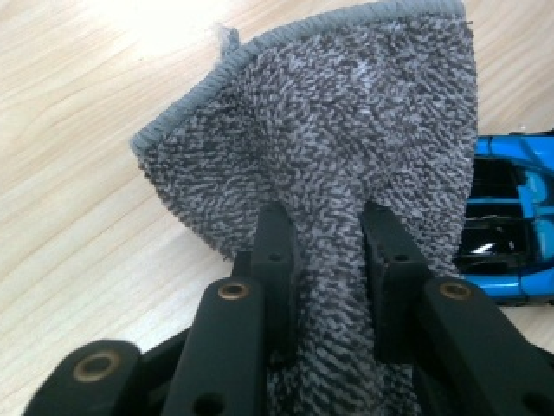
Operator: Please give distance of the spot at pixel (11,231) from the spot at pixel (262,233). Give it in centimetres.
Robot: 12.9 centimetres
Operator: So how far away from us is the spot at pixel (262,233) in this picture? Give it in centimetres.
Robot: 8.1 centimetres
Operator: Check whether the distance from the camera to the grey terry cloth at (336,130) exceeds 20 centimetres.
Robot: nope
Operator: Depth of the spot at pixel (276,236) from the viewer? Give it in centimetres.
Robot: 7.9 centimetres
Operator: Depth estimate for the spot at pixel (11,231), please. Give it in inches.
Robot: 6.1 inches
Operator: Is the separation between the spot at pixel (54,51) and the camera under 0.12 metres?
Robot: nope
